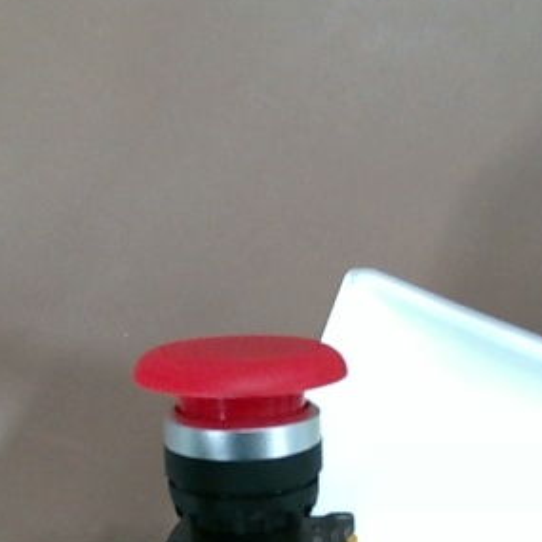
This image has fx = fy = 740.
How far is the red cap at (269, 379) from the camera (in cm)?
14.1
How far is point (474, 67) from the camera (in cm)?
44.1
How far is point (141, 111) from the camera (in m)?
0.457
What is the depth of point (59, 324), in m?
0.493
